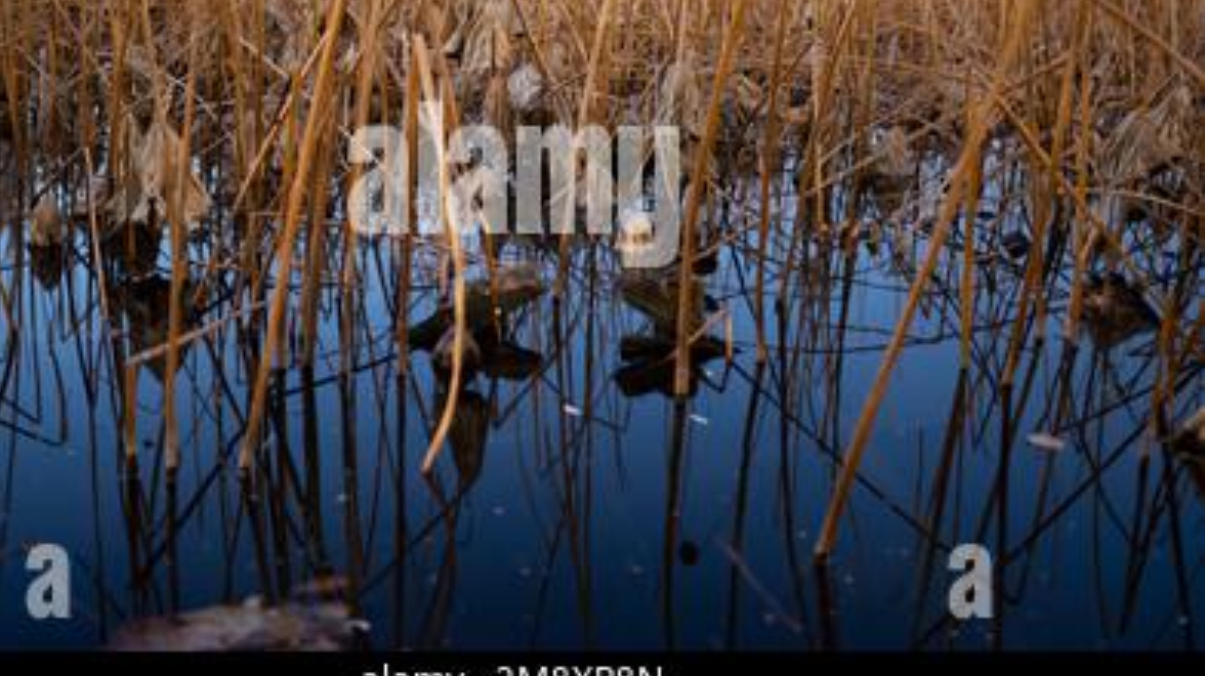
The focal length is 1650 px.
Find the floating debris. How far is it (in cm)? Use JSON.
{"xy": [247, 628], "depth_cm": 178.7}
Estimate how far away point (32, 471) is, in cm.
206.8
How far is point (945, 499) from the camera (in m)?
2.042
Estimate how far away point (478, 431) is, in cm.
219.7
